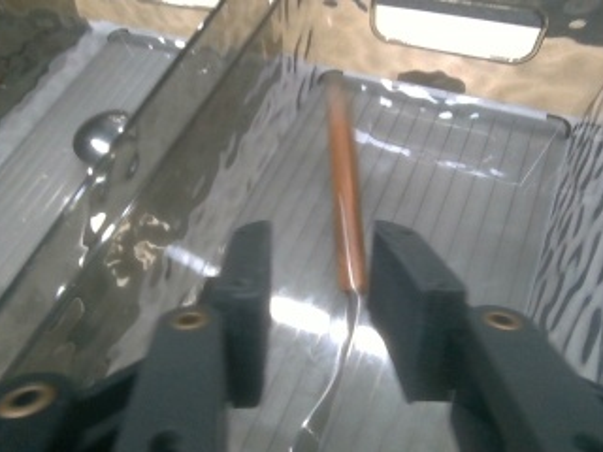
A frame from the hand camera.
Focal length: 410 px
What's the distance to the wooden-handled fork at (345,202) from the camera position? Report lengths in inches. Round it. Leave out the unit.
9

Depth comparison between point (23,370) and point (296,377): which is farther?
point (296,377)

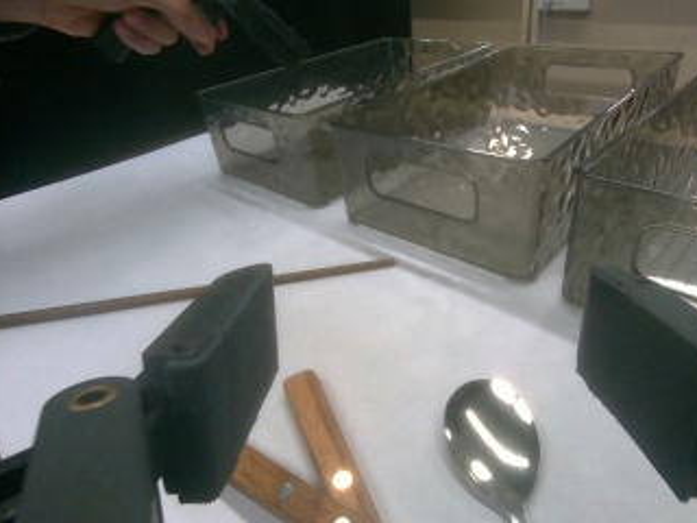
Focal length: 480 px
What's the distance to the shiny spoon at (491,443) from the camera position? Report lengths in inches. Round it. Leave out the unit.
7

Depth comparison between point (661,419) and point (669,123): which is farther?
point (669,123)

